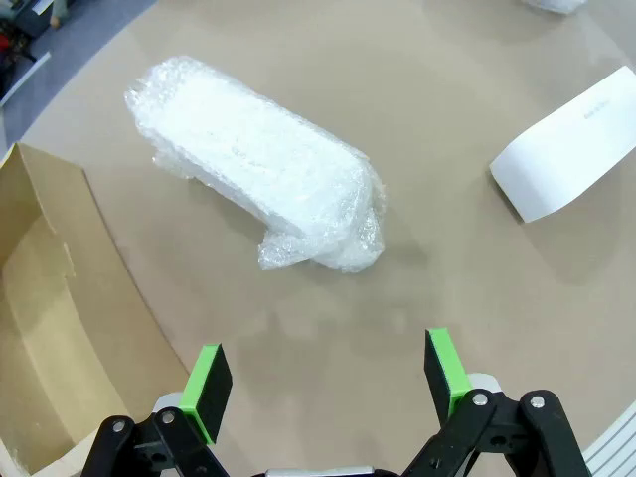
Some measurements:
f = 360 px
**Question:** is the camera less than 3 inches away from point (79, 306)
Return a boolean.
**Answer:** False

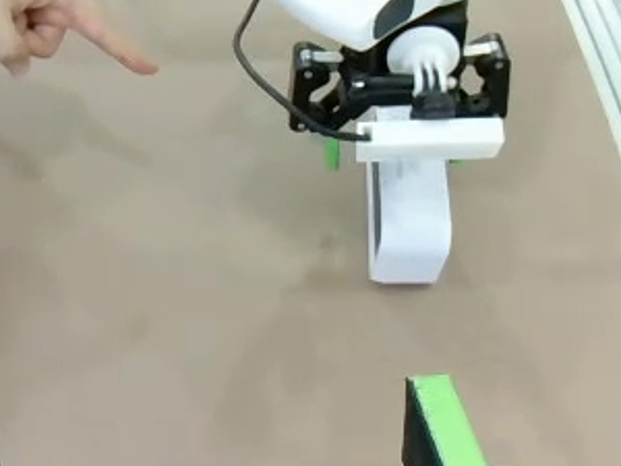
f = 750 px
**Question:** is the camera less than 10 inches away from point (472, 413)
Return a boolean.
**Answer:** False

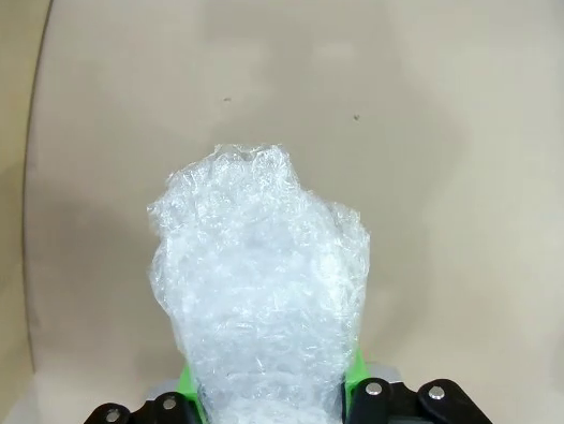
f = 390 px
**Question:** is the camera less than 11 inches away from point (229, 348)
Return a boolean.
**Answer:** True

